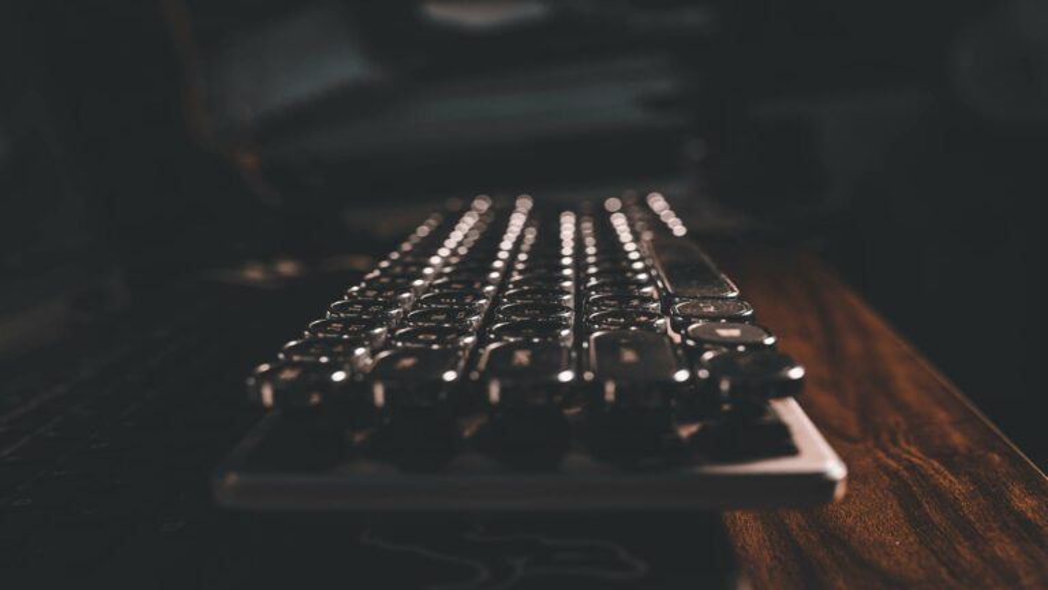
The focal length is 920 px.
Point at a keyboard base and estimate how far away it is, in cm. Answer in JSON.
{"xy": [526, 486], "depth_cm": 14.7}
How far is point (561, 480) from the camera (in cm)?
14.7
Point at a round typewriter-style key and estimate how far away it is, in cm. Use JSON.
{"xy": [752, 374], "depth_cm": 15.4}
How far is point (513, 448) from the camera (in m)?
0.153
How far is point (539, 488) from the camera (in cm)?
14.7
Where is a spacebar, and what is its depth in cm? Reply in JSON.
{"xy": [688, 269], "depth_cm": 23.9}
